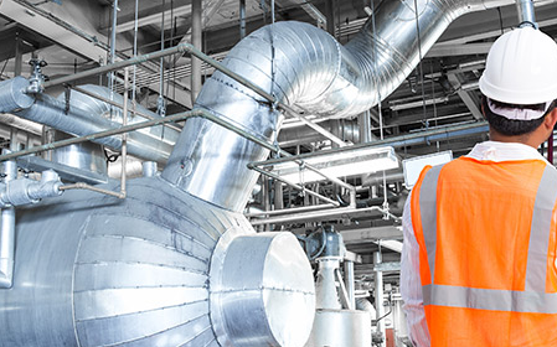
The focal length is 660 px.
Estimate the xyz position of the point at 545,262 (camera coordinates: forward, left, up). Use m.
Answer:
(1.64, -0.68, -0.23)

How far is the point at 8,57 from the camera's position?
9.04m

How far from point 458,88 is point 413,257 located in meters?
8.07

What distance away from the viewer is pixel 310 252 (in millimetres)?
11470

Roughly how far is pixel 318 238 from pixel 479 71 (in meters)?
4.02

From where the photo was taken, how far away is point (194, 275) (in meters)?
4.28

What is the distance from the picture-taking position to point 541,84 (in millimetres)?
1846

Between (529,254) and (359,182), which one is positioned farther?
(359,182)

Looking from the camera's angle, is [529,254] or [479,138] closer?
[529,254]

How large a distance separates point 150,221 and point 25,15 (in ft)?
13.8

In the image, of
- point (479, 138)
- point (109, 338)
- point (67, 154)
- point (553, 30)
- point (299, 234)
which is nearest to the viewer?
point (109, 338)

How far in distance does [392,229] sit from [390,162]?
766cm

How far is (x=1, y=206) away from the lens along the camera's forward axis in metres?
4.52

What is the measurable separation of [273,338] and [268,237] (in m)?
0.69

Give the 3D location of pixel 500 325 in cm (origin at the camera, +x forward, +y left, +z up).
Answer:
(167, -58, -40)

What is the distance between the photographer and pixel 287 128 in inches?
385

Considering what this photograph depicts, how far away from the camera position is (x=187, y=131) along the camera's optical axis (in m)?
4.93

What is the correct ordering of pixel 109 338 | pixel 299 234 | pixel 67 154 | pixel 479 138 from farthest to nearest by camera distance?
pixel 299 234, pixel 479 138, pixel 67 154, pixel 109 338

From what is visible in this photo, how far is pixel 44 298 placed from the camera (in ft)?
14.1

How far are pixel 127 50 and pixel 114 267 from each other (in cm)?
551

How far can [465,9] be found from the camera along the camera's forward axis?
21.0 ft

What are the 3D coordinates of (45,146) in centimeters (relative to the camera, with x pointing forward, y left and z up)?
(471, 161, 18)

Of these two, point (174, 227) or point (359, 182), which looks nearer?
point (174, 227)
